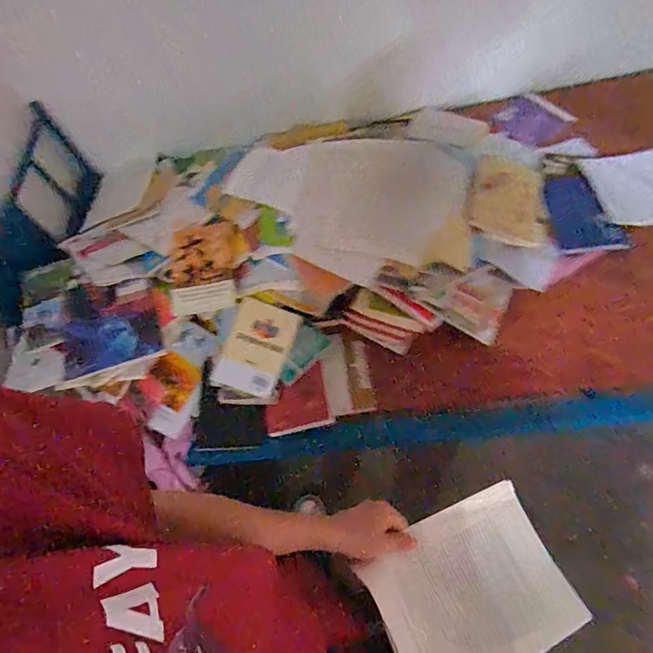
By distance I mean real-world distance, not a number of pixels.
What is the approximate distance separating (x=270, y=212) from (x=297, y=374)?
0.366 metres

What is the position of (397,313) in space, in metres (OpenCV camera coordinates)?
(0.154, -0.029, 1.006)

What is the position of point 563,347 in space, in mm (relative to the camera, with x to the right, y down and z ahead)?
(483, 42, 948)

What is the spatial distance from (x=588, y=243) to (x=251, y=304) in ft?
2.458

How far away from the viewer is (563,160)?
1067 millimetres

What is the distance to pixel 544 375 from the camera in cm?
95.1

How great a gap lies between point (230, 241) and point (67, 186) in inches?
26.89

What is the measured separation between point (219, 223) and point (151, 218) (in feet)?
0.779

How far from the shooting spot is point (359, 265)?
0.991 metres

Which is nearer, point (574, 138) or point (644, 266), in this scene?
point (644, 266)

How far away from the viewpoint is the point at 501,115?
115.0 cm

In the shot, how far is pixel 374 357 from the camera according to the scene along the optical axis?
1.047 meters

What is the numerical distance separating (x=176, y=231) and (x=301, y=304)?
1.126ft

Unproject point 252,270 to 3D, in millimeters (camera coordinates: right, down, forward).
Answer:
(-160, -123, 1012)

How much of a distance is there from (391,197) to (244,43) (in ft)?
1.495

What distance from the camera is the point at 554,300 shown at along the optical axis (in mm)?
990

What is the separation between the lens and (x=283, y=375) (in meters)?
1.053

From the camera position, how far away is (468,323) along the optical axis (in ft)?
3.193

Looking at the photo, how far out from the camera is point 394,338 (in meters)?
1.025
